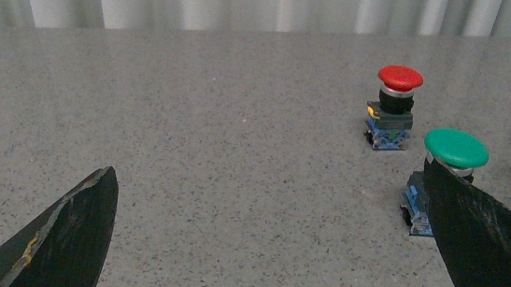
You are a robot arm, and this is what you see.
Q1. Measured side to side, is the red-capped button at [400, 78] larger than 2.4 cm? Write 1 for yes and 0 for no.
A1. 1

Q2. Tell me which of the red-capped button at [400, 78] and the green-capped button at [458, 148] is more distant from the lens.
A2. The red-capped button.

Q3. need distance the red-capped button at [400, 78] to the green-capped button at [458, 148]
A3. 9.8 cm.

